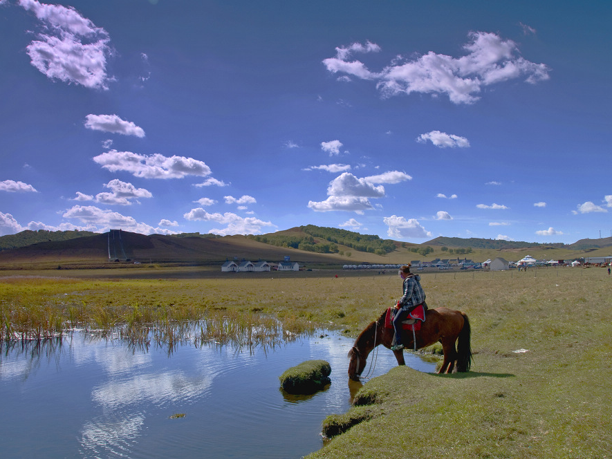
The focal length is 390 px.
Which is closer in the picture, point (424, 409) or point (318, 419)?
point (424, 409)

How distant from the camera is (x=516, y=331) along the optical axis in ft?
42.3

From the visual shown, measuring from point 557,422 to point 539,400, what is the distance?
3.48ft

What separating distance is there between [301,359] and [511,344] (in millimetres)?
6462

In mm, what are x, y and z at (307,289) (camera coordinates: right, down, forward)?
(146, 6145, 38838)

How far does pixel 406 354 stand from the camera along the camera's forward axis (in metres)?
12.7

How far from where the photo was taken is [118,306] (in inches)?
999

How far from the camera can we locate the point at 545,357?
9.58 m

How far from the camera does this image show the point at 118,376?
10.9 meters

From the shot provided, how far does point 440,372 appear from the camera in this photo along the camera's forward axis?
9.24m

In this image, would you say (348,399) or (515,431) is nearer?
(515,431)

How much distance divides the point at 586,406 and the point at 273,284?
4506 centimetres

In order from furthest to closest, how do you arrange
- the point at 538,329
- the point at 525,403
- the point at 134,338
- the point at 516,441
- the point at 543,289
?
1. the point at 543,289
2. the point at 134,338
3. the point at 538,329
4. the point at 525,403
5. the point at 516,441

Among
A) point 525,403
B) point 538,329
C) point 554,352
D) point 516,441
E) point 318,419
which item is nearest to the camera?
point 516,441

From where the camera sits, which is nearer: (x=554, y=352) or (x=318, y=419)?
(x=318, y=419)

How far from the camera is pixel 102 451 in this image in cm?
672

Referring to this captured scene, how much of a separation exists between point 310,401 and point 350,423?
7.48ft

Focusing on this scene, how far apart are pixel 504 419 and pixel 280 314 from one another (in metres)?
17.4

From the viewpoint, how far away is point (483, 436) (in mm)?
5060

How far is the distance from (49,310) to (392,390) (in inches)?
762

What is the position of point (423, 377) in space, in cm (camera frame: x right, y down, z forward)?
(250, 315, 816)

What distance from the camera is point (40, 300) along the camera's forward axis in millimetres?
26051

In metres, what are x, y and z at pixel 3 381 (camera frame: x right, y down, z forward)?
(-8.29, 4.18, 10.64)
